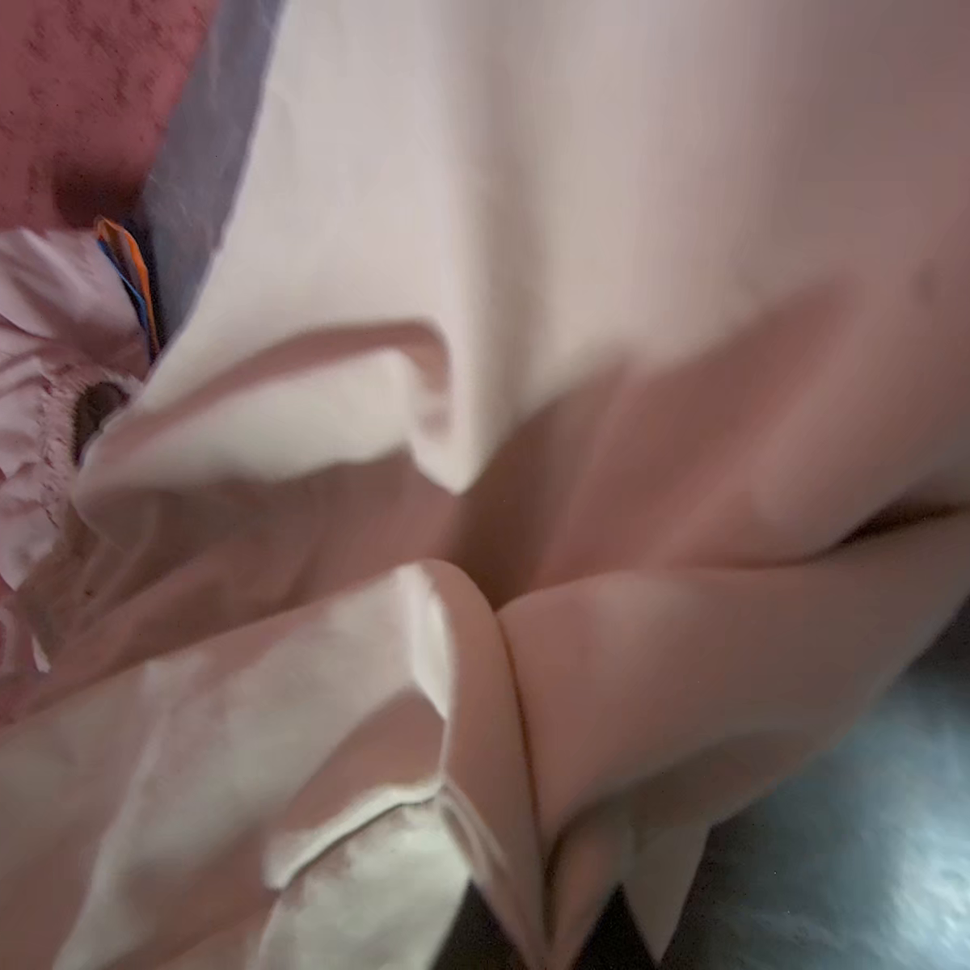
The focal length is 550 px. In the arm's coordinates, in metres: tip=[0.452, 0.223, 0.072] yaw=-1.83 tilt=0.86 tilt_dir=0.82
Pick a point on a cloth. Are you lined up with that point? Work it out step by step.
Cloth: pixel (676, 311)
Spot straight below the gripper: (686, 677)
Error right in the picture: about 0.003 m
Error up in the picture: about 0.079 m
Picture right, in the arm's axes = (cos(yaw), sin(yaw)) = (cos(-1.83), sin(-1.83)) = (-0.256, -0.967)
Picture up, in the arm's axes = (-sin(yaw), cos(yaw)) = (0.967, -0.256)
Move = error right * picture right + error up * picture up = 0.003 * (-0.256, -0.967) + 0.079 * (0.967, -0.256) = (0.076, -0.023) m
New position = tip + move = (0.452, 0.223) + (0.076, -0.023) = (0.528, 0.200) m
Distance to move = sqrt(0.076^2 + (-0.023)^2) = 0.079 m
Lined up (within 0.02 m)? 0.079 >= 0.02, so no
